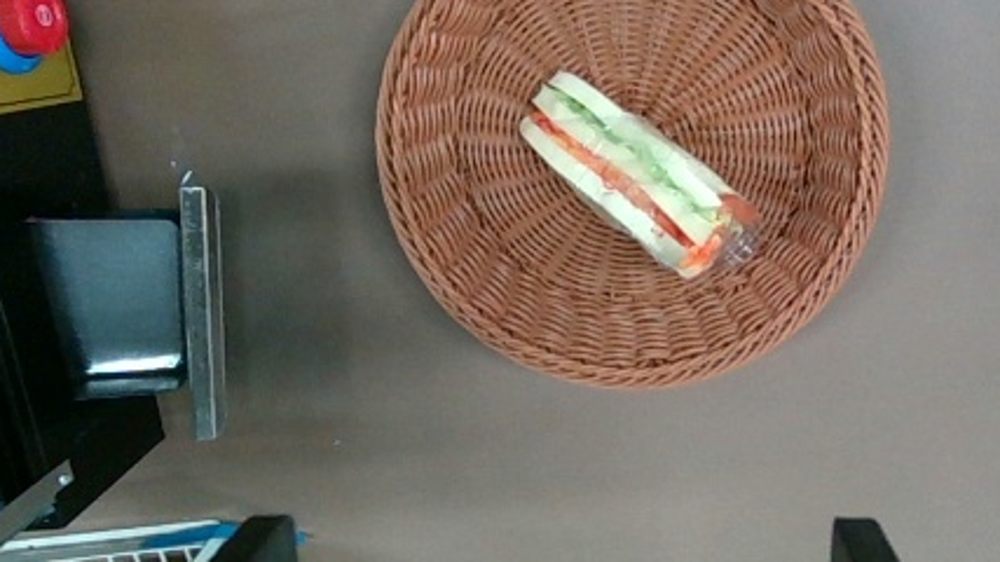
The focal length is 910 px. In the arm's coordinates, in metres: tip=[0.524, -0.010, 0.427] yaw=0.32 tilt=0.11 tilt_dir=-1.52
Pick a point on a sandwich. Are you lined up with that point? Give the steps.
Sandwich: pixel (640, 172)
Spot straight below the gripper: (629, 175)
Error right in the image: about 0.006 m
Error up in the image: about 0.002 m
Image right, in the arm's axes = (cos(yaw), sin(yaw)) = (cos(0.32), sin(0.32)) = (0.949, 0.315)
Image up, in the arm's axes = (-sin(yaw), cos(yaw)) = (-0.315, 0.949)
Move = error right * image right + error up * image up = 0.006 * (0.949, 0.315) + 0.002 * (-0.315, 0.949) = (0.005, 0.004) m
New position = tip + move = (0.524, -0.010) + (0.005, 0.004) = (0.529, -0.006) m
Length of the move = sqrt(0.005^2 + 0.004^2) = 0.006 m
Lined up (within 0.02 m)? 0.006 < 0.02, so yes
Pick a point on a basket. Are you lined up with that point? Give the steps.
Basket: pixel (469, 251)
Spot straight below the gripper: (629, 175)
Error right in the image: about -0.102 m
Error up in the image: about -0.061 m
Image right, in the arm's axes = (cos(yaw), sin(yaw)) = (cos(0.32), sin(0.32)) = (0.949, 0.315)
Image up, in the arm's axes = (-sin(yaw), cos(yaw)) = (-0.315, 0.949)
Move = error right * image right + error up * image up = -0.102 * (0.949, 0.315) + (-0.061) * (-0.315, 0.949) = (-0.078, -0.090) m
New position = tip + move = (0.524, -0.010) + (-0.078, -0.090) = (0.446, -0.100) m
Length of the move = sqrt((-0.078)^2 + (-0.090)^2) = 0.119 m
Lined up (within 0.02 m)? 0.119 >= 0.02, so no
